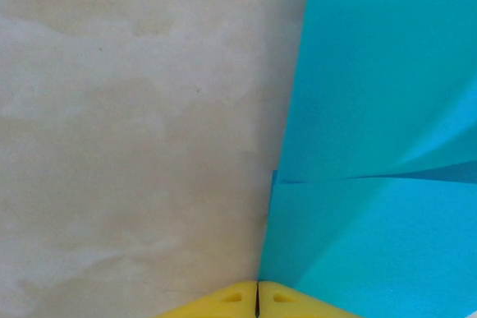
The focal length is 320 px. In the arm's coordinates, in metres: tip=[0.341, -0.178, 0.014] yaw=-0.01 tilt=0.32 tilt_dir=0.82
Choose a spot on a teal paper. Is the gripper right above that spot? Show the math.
Teal paper: pixel (396, 214)
Spot straight below the gripper: (258, 297)
Gap right in the picture ≈ 0.041 m
Gap up in the picture ≈ 0.024 m
Picture right, in the arm's axes = (cos(yaw), sin(yaw)) = (cos(-0.01), sin(-0.01)) = (1.000, -0.010)
Picture up, in the arm's axes = (-sin(yaw), cos(yaw)) = (0.010, 1.000)
Move = gap right × picture right + gap up × picture up = 0.041 × (1.000, -0.010) + 0.024 × (0.010, 1.000) = (0.041, 0.024) m
New position = tip + move = (0.341, -0.178) + (0.041, 0.024) = (0.382, -0.154) m
Distance to move = √(0.041² + 0.024²) = 0.048 m
Lined up (within 0.02 m)? 0.048 ≥ 0.02, so no
